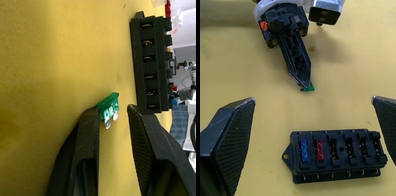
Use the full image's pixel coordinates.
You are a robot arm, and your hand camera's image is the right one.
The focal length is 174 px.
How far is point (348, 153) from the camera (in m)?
0.177
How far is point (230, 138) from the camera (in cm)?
6.7
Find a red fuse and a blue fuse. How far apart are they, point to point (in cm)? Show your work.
Red fuse: at (319, 148), depth ≈ 17.1 cm
Blue fuse: at (304, 147), depth ≈ 17.1 cm
Gap in the image plane ≈ 1.5 cm
Depth gap = 17.1 - 17.1 = 0.0 cm
Straight-line distance = sqrt(gap in the image plane^2 + depth gap^2) = sqrt(1.5^2 + 0.0^2) = 1.5 cm
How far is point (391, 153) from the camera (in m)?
0.086
